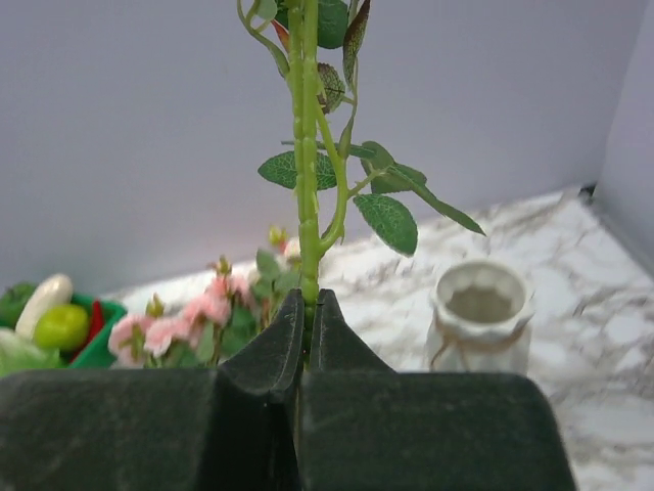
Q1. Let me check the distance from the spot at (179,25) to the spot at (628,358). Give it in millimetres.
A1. Approximately 648 mm

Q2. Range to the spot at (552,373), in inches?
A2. Approximately 18.3 in

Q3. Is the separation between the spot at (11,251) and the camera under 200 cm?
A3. Yes

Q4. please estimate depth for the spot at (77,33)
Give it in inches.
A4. Approximately 18.0 in

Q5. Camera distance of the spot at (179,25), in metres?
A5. Approximately 0.462 m

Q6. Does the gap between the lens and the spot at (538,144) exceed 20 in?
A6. Yes

